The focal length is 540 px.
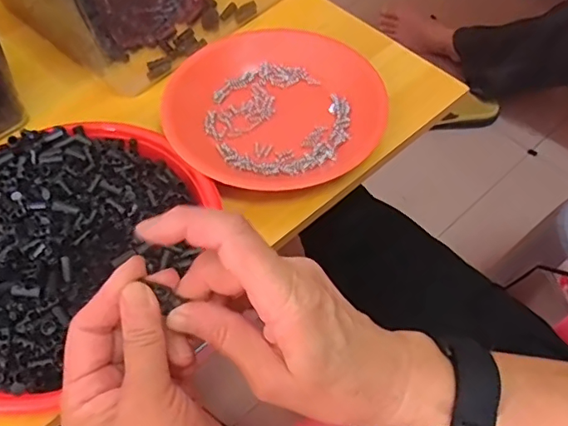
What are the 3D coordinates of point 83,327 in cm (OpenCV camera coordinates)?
(-9.8, 5.6, 26.3)

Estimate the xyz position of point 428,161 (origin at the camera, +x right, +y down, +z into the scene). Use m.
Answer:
(0.303, -0.107, 1.124)

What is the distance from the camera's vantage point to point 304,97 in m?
0.507

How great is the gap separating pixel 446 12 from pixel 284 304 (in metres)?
1.491

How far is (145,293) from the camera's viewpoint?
0.260 metres

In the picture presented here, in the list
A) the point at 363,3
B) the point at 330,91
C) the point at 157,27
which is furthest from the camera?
the point at 363,3

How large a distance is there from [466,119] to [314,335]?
39.22 inches

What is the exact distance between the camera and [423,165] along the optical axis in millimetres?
1124

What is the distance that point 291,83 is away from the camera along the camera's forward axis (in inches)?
20.43

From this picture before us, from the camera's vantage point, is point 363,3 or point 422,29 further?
point 363,3

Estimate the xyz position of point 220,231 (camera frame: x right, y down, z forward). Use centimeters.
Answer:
(-2.8, 0.8, 23.4)

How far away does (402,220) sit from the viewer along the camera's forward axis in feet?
1.937

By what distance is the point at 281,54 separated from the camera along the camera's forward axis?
52.9 cm

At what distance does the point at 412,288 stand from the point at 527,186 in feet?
2.264

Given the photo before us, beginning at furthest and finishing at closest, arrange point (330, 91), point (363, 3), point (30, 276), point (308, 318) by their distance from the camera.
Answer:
point (363, 3)
point (330, 91)
point (30, 276)
point (308, 318)

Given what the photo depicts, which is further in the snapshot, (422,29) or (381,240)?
(422,29)

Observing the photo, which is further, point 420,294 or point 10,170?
point 420,294

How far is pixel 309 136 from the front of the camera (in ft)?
1.568

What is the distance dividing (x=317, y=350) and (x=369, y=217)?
1.203 ft

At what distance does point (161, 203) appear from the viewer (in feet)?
1.378

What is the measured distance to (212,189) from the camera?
426mm

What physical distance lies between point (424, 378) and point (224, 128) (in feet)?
0.977

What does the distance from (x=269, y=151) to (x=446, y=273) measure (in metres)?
0.218
